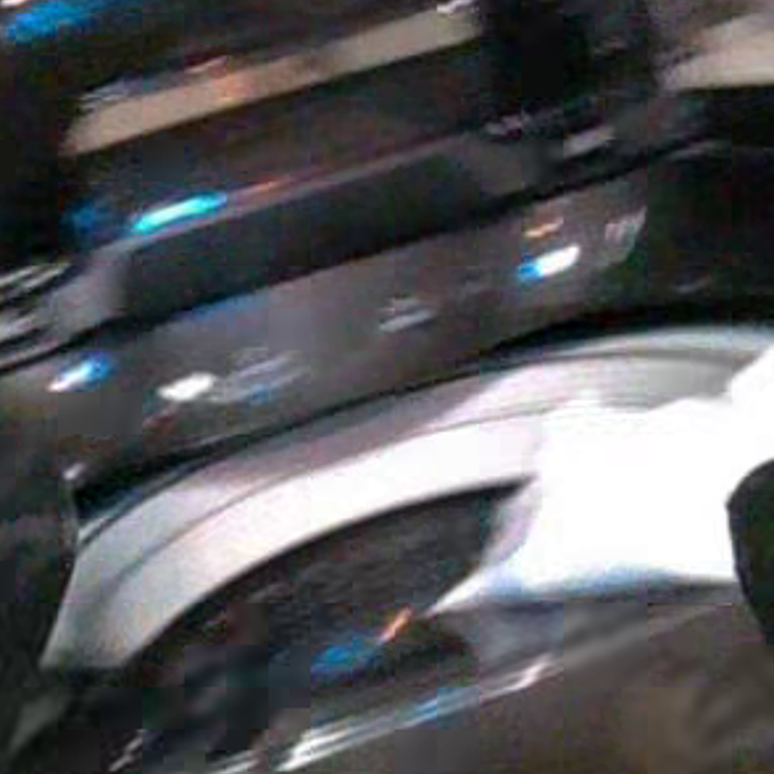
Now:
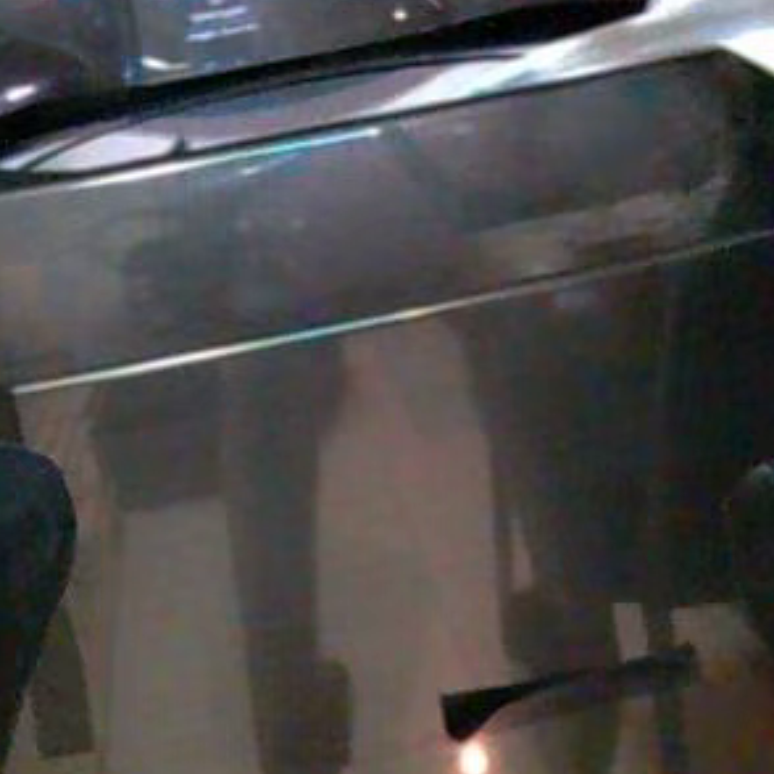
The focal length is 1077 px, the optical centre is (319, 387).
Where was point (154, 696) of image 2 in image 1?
out of view
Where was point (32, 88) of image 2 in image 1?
[80, 466]
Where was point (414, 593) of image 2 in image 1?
out of view
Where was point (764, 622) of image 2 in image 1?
on the gripper
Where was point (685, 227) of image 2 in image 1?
out of view
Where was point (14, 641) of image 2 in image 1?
on the gripper
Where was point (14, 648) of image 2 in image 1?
on the gripper
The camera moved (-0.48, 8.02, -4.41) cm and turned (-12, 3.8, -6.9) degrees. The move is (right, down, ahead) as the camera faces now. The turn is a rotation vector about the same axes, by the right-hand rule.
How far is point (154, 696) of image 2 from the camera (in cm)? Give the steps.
In image 1: out of view, so can't triangulate
Depth by eye ≈ 34.0 cm
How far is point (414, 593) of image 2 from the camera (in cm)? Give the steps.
In image 1: out of view, so can't triangulate
Depth by eye ≈ 34.2 cm
